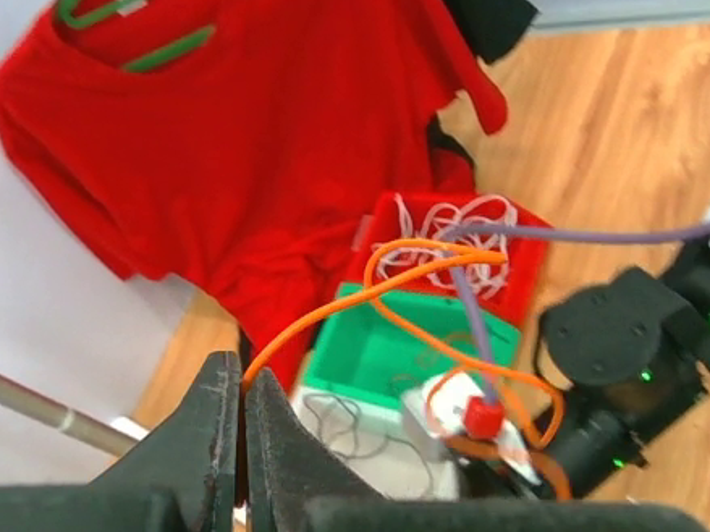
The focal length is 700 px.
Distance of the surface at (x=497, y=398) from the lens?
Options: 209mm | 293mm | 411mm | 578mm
411mm
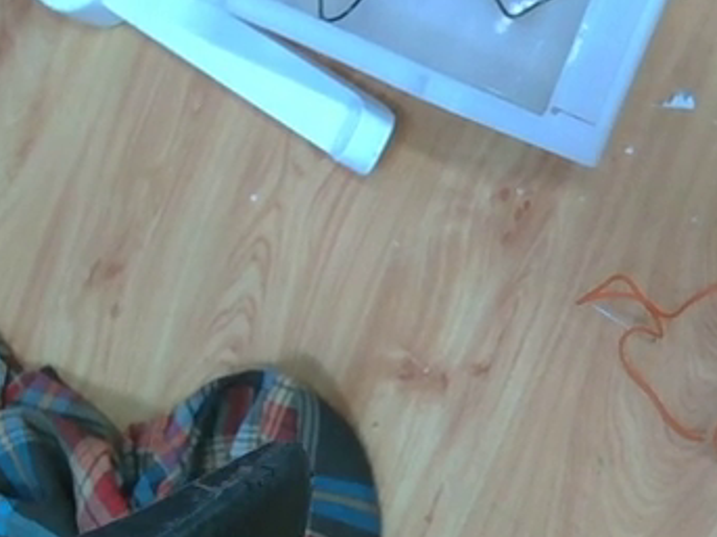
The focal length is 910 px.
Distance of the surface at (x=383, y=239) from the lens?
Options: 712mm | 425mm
425mm
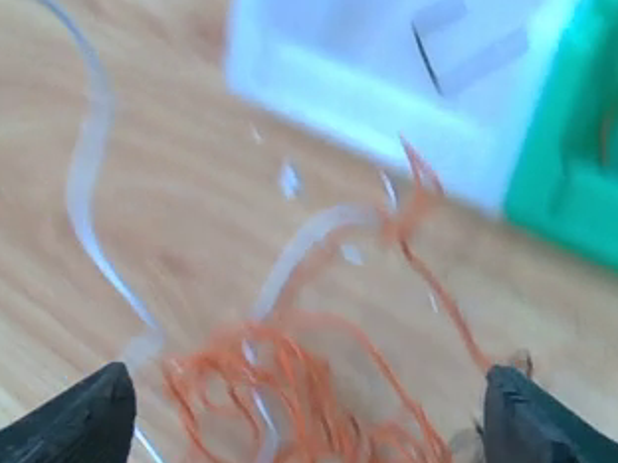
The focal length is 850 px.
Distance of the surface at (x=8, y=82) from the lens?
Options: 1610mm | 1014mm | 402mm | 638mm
402mm
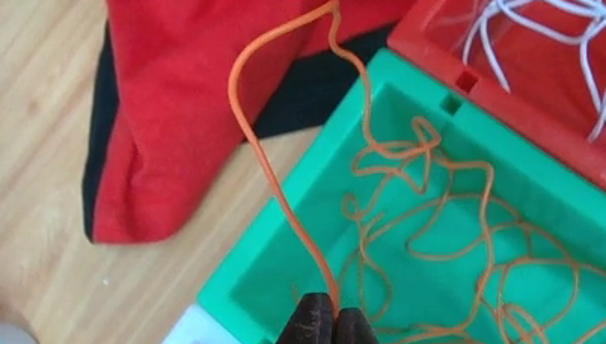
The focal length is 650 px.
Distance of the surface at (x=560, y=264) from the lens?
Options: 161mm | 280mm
280mm
